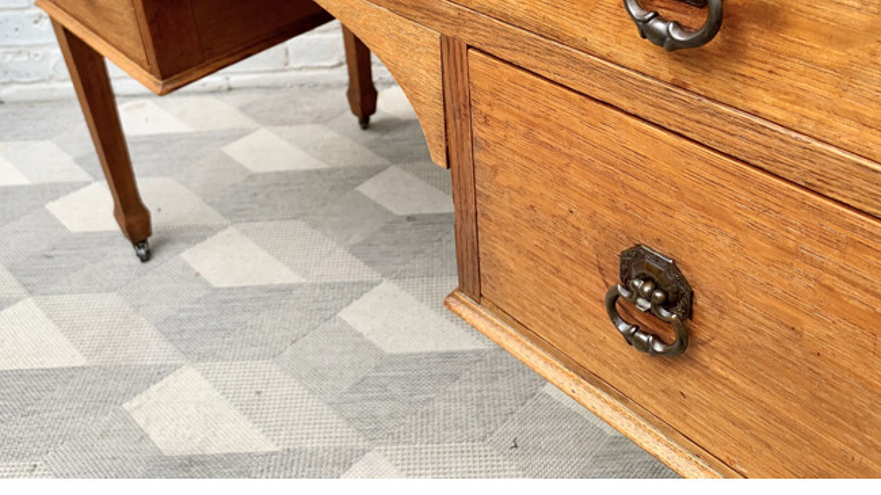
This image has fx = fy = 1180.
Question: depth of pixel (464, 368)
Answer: about 51.6 inches

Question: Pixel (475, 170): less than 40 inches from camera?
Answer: yes

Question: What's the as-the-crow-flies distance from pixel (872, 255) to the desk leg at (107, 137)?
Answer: about 42.7 inches

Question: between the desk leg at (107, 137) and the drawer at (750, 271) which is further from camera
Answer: the desk leg

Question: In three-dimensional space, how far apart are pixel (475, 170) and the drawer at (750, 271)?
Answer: about 7.9 inches

